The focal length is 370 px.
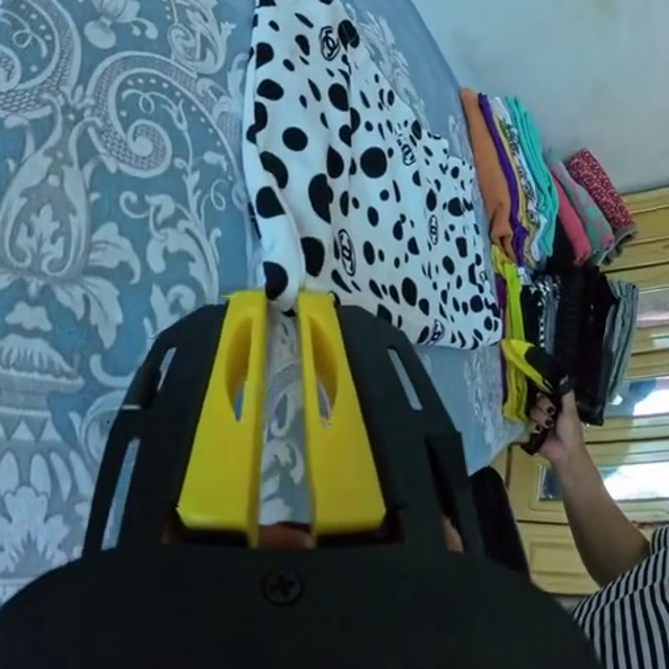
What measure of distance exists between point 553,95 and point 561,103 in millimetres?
76

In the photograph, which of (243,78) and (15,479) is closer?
(15,479)

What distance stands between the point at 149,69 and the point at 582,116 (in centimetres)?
199.3

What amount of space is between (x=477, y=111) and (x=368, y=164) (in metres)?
1.027

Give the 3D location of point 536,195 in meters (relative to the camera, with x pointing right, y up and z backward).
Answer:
(0.682, 0.440, -1.078)

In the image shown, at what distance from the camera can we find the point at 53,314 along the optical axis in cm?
16.0

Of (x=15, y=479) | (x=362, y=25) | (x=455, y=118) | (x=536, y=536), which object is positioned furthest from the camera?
(x=536, y=536)

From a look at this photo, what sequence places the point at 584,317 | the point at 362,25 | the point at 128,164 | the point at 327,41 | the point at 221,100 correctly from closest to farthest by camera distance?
the point at 128,164
the point at 221,100
the point at 327,41
the point at 362,25
the point at 584,317

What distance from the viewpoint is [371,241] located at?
433 mm

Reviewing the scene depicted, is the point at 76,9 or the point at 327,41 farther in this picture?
the point at 327,41

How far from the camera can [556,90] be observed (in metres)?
1.251

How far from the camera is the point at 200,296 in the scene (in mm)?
244

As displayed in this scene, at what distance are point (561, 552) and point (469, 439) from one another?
6.783 feet

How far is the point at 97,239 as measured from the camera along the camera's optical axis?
18.3 cm

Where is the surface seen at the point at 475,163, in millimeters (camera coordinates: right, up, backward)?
(484, 553, -1112)

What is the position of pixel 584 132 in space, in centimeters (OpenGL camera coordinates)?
(132.8, 98.7, -149.7)

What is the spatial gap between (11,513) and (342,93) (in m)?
0.503

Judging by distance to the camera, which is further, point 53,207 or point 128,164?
point 128,164

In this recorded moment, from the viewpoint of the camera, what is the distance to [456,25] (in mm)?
992

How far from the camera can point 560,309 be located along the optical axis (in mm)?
1557

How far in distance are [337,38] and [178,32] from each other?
0.252 meters

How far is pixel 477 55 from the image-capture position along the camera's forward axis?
112.6 centimetres

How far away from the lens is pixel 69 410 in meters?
0.163
